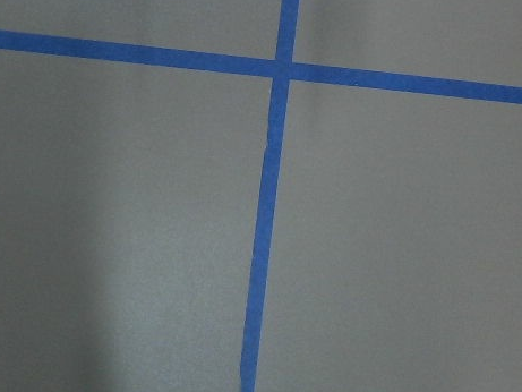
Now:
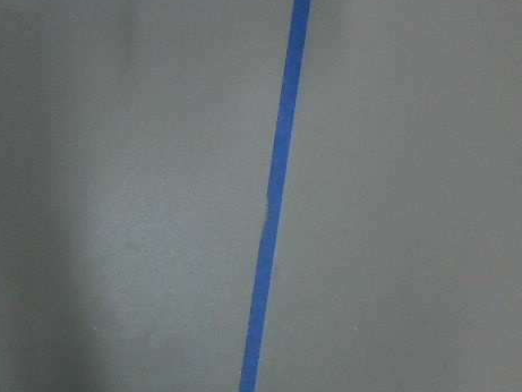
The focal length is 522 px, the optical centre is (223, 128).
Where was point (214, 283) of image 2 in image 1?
out of view
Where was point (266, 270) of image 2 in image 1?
out of view
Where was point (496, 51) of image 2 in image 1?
[475, 216]
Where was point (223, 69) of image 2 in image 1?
[191, 248]
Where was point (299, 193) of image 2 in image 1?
[274, 369]
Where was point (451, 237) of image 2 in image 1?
out of view
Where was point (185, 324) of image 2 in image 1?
out of view
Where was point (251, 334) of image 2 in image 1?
out of view
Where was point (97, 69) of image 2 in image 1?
[64, 254]
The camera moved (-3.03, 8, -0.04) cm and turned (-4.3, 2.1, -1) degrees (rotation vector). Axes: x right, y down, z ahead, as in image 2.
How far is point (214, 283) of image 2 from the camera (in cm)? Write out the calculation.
Same point in image 1: out of view, so can't triangulate
Estimated depth ≈ 32.2 cm
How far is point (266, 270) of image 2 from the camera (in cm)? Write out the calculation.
Same point in image 1: out of view, so can't triangulate
Estimated depth ≈ 32.5 cm
